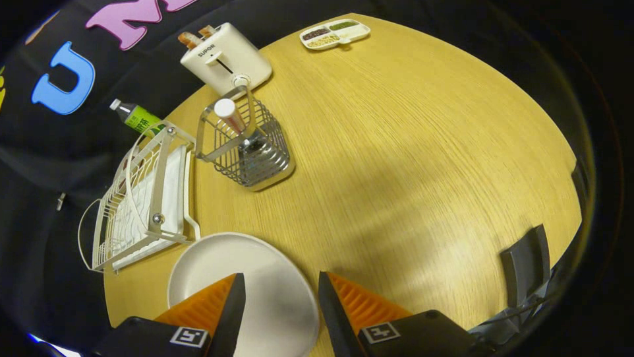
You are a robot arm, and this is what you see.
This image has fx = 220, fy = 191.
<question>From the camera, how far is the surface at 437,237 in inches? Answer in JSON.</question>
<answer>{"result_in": 6.3}</answer>
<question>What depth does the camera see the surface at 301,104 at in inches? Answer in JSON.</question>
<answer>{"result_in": 11.9}</answer>
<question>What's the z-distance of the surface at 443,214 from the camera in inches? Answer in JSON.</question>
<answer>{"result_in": 6.6}</answer>
